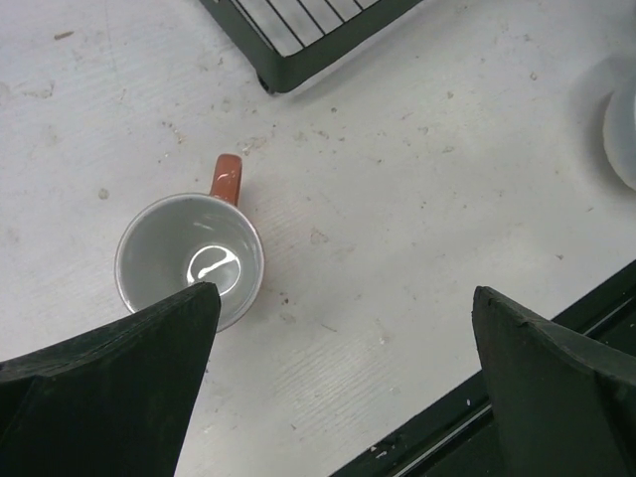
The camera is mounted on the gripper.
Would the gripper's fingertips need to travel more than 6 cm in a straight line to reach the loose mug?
Yes.

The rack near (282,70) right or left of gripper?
left

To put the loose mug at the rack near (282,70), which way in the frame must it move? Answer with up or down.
up

